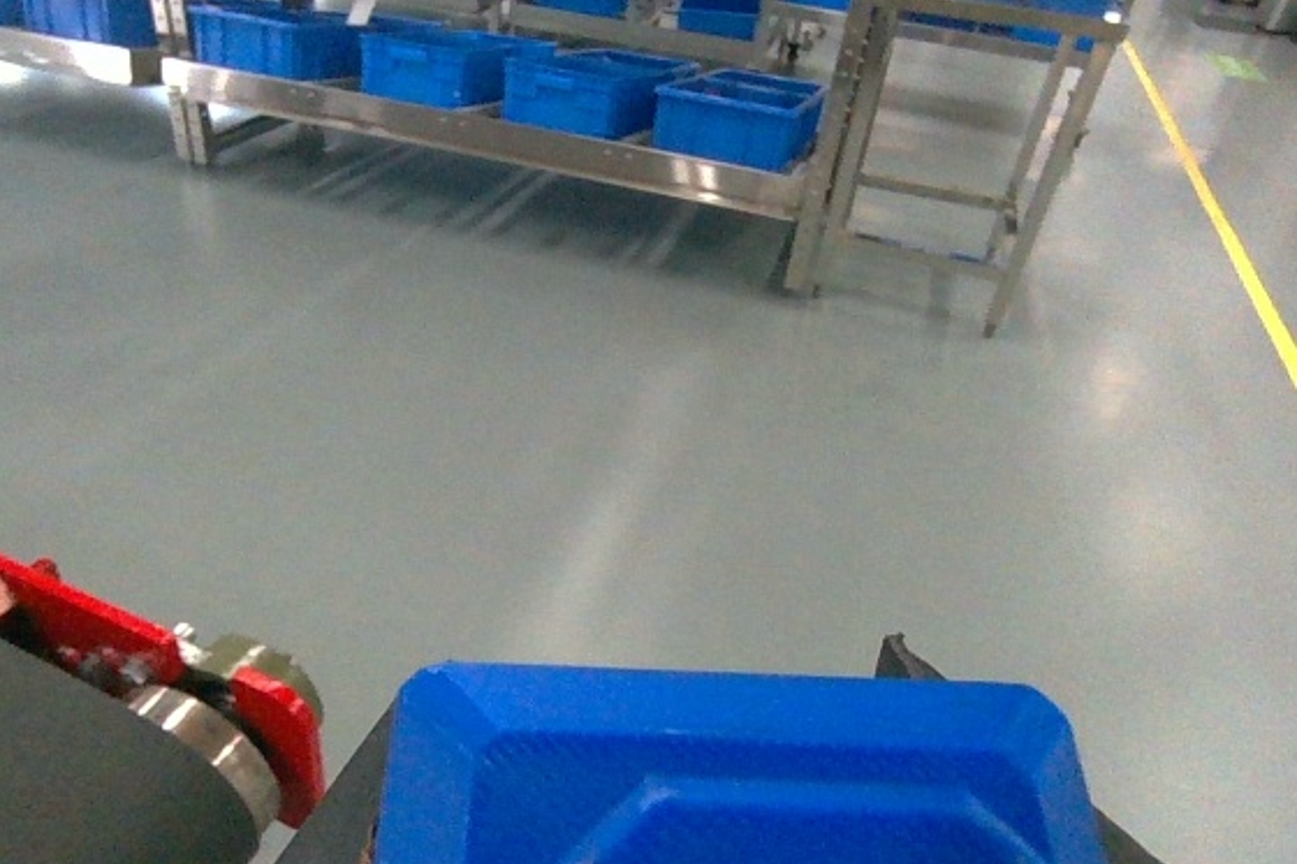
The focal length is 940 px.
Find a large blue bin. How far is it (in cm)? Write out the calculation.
Location: (677, 848)
Opposite edges: (376, 844), (1098, 844)
Apparent span = 1098 − 376 = 722 px
Physical span ≈ 5.0 cm
Depth = focal length × physical span ÷ apparent span = 940 × 5.0 ÷ 722 = 6.5 cm
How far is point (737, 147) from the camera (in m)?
2.320
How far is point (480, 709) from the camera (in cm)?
6.4
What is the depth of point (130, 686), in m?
0.410
